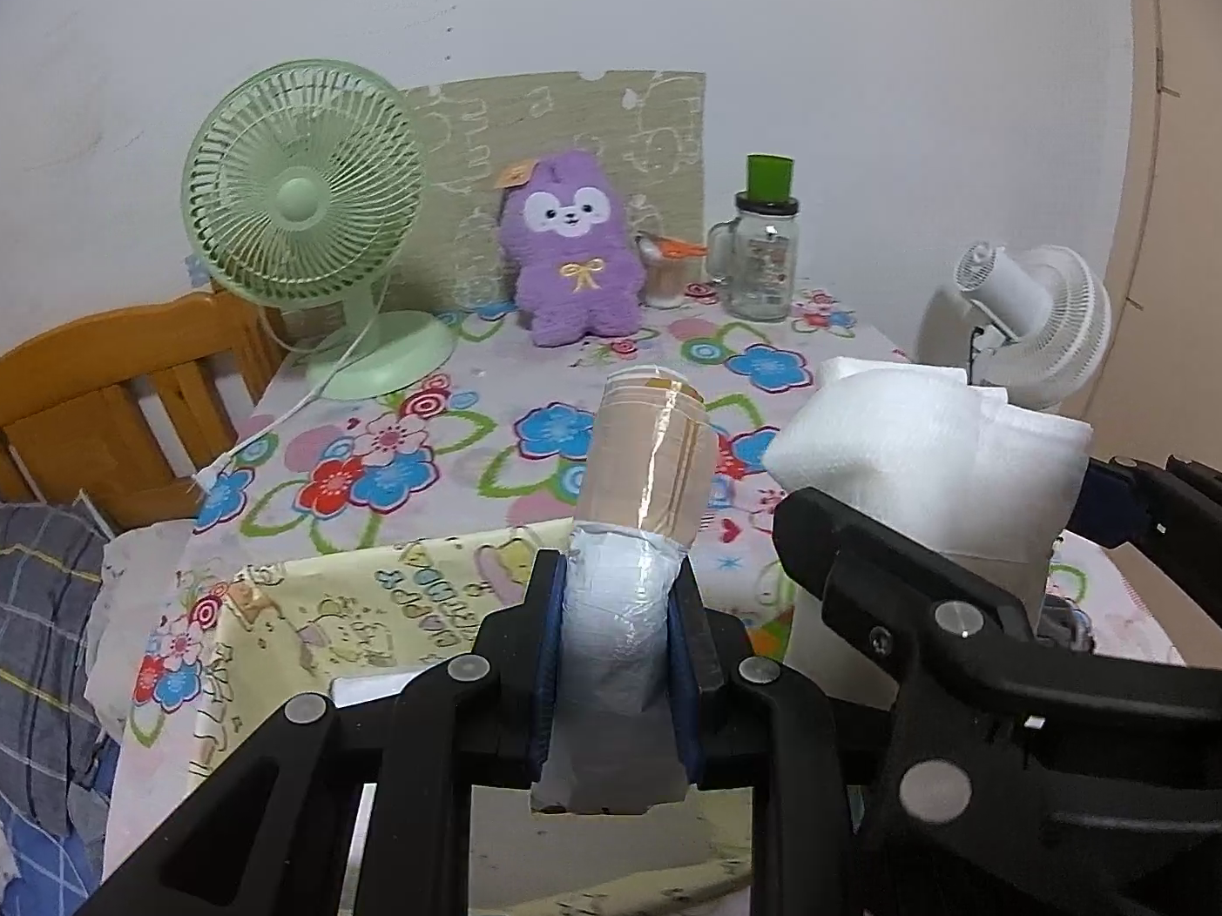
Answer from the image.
If the green desk fan at 302,171 and the purple plush toy were lined up directly in front of the lens without changing how far each is from it, which would be at least partly hidden, the purple plush toy or the green desk fan at 302,171? the purple plush toy
Which horizontal direction in the camera image points from the green desk fan at 302,171 toward the purple plush toy: left or right? right
Would moving the green desk fan at 302,171 a bit to the right, as the camera sees it, bring it sideways closer to the white fan at 1047,305? yes
For someone facing the camera, would it be right to tell them the white fan at 1047,305 is on their left compared to the purple plush toy? yes
